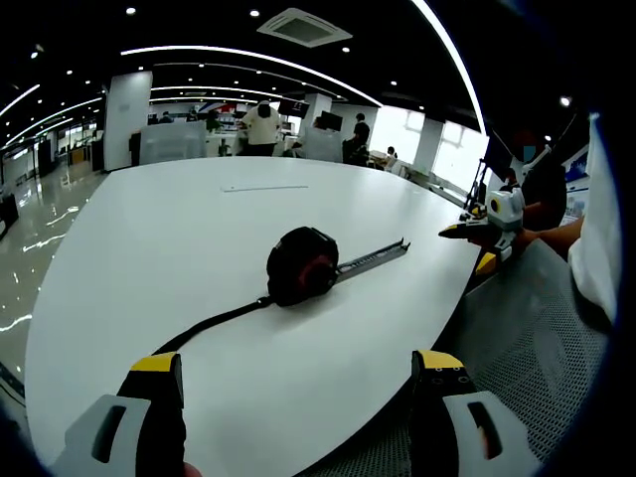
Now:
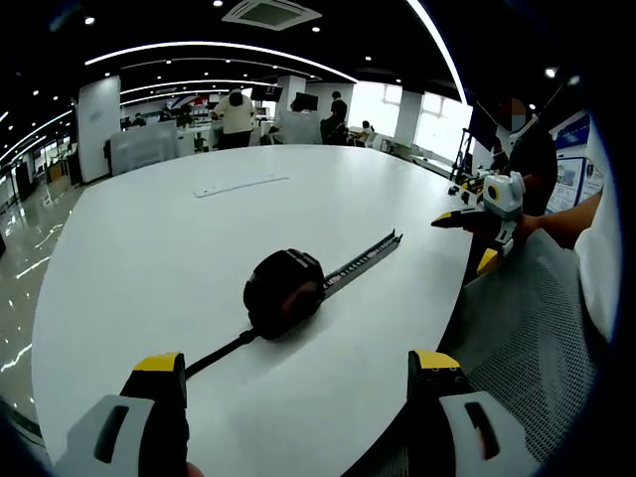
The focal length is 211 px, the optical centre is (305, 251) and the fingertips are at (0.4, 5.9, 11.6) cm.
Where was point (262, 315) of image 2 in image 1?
[280, 282]
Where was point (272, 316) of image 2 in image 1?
[289, 285]
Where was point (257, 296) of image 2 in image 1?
[279, 263]
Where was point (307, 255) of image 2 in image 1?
[326, 235]
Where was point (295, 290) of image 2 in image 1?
[314, 259]
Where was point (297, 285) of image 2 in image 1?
[316, 255]
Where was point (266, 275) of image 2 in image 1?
[290, 245]
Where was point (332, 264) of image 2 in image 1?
[344, 258]
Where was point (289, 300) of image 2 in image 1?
[307, 269]
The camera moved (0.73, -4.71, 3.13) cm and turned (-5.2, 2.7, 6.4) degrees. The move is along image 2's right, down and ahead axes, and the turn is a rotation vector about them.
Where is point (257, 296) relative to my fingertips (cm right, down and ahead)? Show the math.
In image 1: (279, 263)
Lens distortion: small
With the camera's turn undone = (279, 263) rotated by (5.2, -2.7, -6.4) degrees = (269, 247)
Parallax in y = 247 - 296 = -49 px
Pixels from centre = 247 - 251 = -4 px
Depth = (focal length * move down - pixels from centre * move ahead) / parallax = (211 * (-4.71) - (-4) * 3.13) / (-49) = (-993.81 - (-12.52)) / (-49) = -981.29 / (-49) = 20.0 cm
Right of the camera ~ -4.7 cm
Down from the camera ~ 4.4 cm
From the fingertips = (right, down, depth) - fingertips = (-4.7, 4.4, 20.0) - (0.4, 5.9, 11.6) = (-5.1, -1.5, 8.4) cm
Between the fingers? no
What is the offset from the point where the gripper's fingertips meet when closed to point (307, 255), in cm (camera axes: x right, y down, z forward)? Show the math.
In image 1: (326, 235)
Lens distortion: small
With the camera's turn undone = (326, 235) rotated by (5.2, -2.7, -6.4) degrees = (313, 214)
Parallax in y = 214 - 255 = -41 px
Pixels from centre = 214 - 251 = -37 px
Depth = (focal length * move down - pixels from centre * move ahead) / parallax = (211 * (-4.71) - (-37) * 3.13) / (-41) = (-993.81 - (-115.81)) / (-41) = -878 / (-41) = 21.4 cm
Right of the camera = (x - centre x) * depth / focal length = (307 - 305) * 21.4 / 211 = 0.2 cm
Down from the camera = (y - centre y) * depth / focal length = (255 - 251) * 21.4 / 211 = 0.4 cm
From the fingertips = (right, down, depth) - fingertips = (0.2, 0.4, 21.4) - (0.4, 5.9, 11.6) = (-0.2, -5.5, 9.8) cm
Between the fingers? no
